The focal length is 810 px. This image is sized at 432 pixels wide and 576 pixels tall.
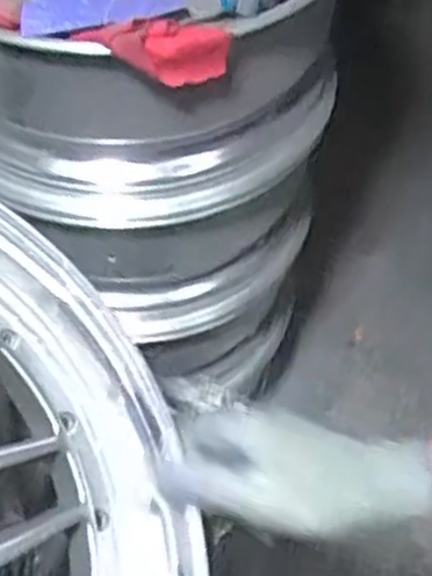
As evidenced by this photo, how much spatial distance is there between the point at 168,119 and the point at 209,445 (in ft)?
1.140

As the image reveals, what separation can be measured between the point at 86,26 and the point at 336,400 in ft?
3.142

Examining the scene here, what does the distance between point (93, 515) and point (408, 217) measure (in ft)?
4.012

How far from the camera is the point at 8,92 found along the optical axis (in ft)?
2.396

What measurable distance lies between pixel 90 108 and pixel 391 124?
2.877 feet

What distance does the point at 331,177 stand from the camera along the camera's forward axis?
4.963 feet

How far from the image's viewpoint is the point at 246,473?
498 millimetres

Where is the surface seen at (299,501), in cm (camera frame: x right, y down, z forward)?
(4.8, 12.5, 48.6)

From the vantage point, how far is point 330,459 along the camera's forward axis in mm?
500

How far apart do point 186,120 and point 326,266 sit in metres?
0.867

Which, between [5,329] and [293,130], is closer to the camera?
[5,329]

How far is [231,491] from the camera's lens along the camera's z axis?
49.3cm

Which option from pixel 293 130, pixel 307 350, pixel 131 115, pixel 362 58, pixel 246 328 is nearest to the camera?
pixel 131 115

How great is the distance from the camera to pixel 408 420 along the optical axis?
4.790 feet

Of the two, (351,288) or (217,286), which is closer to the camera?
(217,286)

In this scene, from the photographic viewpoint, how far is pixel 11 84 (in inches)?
28.31

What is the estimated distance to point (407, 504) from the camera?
1.553 ft

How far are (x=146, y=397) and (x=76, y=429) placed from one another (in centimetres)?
5.3

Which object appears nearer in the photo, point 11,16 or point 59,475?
point 59,475

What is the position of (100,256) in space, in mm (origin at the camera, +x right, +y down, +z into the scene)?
(-128, -36, 897)

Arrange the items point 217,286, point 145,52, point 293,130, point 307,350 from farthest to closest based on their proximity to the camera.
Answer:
point 307,350, point 217,286, point 293,130, point 145,52

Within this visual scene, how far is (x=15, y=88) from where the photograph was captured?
2.381 feet

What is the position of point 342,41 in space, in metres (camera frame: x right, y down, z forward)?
(0.206, -0.404, 1.326)
